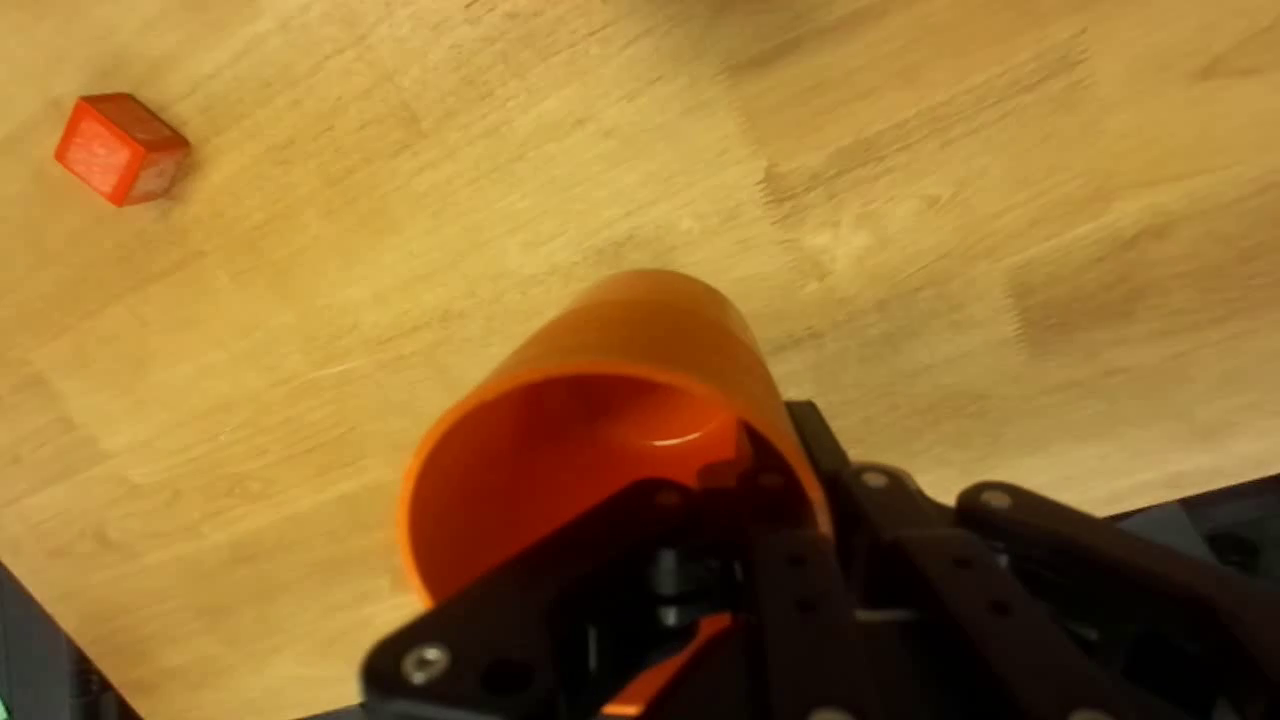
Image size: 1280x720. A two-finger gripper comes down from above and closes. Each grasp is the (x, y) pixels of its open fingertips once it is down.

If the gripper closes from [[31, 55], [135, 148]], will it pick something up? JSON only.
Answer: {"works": false, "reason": "finger_hits_object"}

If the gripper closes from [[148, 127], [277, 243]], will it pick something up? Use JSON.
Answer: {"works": false, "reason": "finger_hits_object"}

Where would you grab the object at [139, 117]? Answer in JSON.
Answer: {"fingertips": [[62, 86], [211, 206]]}

